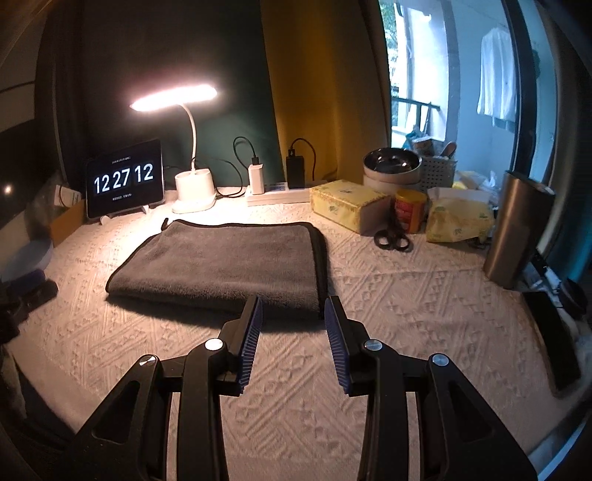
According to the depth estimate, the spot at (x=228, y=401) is 151 millimetres from the camera.
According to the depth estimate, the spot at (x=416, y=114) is 1861 millimetres from the camera.
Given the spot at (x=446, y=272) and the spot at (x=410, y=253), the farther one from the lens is the spot at (x=410, y=253).
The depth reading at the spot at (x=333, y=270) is 292 millimetres.
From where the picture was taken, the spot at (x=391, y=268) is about 288 millimetres away.
